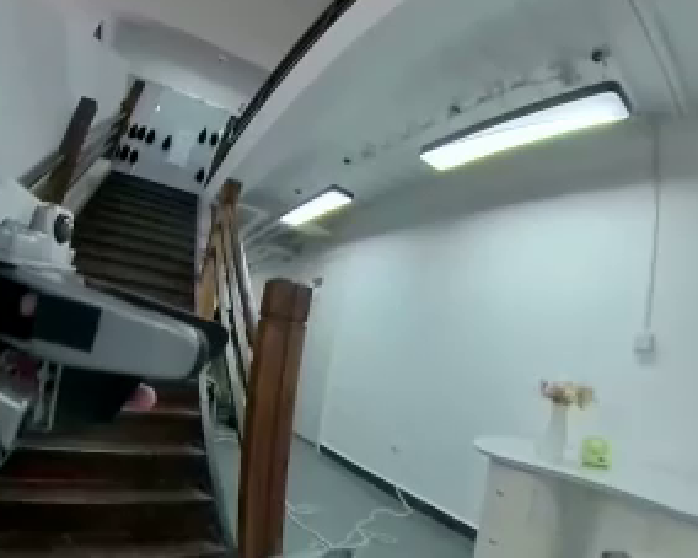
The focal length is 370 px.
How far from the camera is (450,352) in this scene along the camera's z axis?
2.420 meters

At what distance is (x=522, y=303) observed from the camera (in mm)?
2018

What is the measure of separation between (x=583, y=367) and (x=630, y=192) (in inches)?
39.06

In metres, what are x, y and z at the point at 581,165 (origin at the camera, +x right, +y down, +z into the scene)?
(1.317, -0.745, 1.932)

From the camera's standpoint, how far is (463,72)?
1917mm

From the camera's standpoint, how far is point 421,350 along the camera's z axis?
8.788 feet

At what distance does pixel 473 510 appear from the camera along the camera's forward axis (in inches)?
74.29

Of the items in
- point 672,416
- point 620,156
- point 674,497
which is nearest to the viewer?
point 674,497

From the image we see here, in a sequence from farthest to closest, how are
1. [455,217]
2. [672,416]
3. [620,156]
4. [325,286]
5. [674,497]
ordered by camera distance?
[325,286]
[455,217]
[620,156]
[672,416]
[674,497]

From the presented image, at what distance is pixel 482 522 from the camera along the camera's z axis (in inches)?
51.87

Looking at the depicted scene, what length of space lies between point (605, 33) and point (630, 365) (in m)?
1.569

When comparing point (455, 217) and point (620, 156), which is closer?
point (620, 156)

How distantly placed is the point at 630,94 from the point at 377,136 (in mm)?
1746

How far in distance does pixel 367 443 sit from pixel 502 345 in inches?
62.00

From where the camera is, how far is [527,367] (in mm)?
1859

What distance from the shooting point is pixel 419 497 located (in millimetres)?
2299

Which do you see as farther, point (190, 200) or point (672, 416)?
point (190, 200)

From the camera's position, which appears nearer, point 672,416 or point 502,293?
point 672,416

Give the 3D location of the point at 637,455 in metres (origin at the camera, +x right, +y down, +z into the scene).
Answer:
(1.258, 0.767, 1.178)

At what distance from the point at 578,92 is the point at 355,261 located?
110.16 inches

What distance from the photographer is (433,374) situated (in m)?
2.507

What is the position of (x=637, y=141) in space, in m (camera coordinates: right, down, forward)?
(1.510, -0.866, 1.648)

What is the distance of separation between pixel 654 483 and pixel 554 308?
1.094 metres
